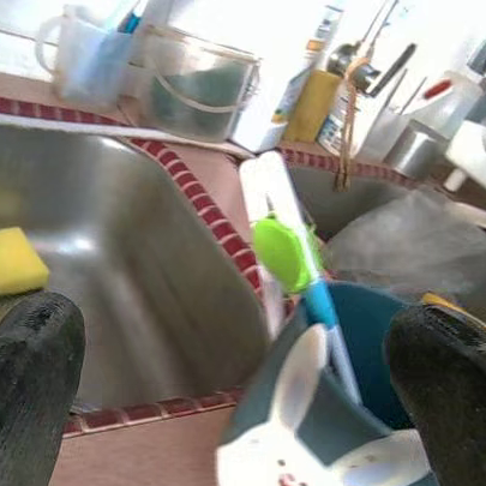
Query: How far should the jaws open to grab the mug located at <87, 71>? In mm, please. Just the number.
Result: 93
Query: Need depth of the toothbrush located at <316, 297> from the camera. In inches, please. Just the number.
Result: 6.5
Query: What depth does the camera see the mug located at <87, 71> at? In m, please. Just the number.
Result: 0.450
